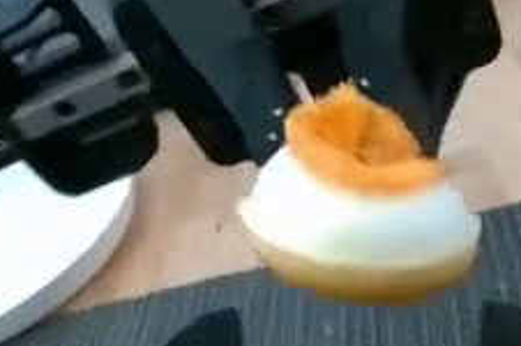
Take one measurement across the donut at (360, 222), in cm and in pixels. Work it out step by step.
Actual span ≈ 3.2 cm
Edges: (284, 133), (422, 294)
Apparent span = √((422 - 284)² + (294 - 133)²) = 212 px
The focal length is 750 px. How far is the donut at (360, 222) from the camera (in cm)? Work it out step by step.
Distance = focal length × actual span / apparent span = 750 × 3.2 / 212 = 11.3 cm
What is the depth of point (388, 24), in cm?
14.7
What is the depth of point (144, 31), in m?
0.171
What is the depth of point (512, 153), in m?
0.389
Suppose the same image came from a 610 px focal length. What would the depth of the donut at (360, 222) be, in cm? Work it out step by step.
Distance = focal length × actual span / apparent span = 610 × 3.2 / 212 = 9.2 cm
